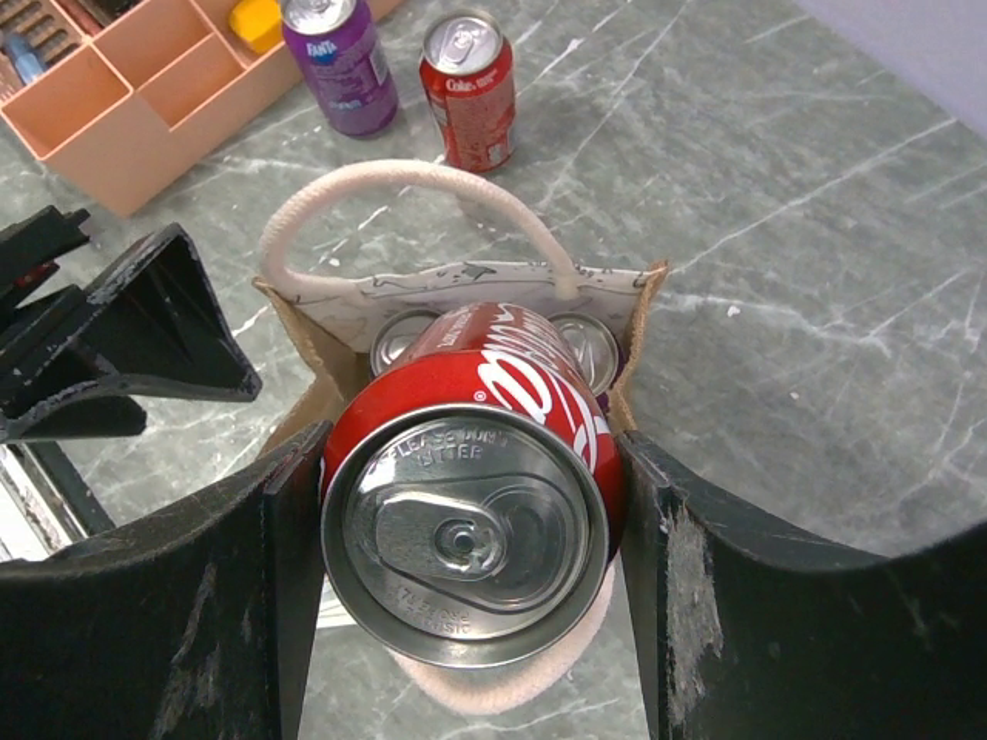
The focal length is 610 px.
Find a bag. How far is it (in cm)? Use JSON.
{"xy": [333, 316], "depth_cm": 35.5}
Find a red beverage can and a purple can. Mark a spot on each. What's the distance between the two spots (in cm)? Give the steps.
Red beverage can: pixel (468, 57), depth ≈ 39.8 cm
Purple can: pixel (330, 34), depth ≈ 41.2 cm
Offset across the image ≈ 9.8 cm
Depth offset = 41.2 − 39.8 = 1.4 cm
Distance = √(offset across the image² + depth offset²) = √(9.8² + 1.4²) = 9.9 cm
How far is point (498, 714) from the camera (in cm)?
39.0
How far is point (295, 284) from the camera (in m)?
0.280
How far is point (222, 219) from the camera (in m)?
0.509
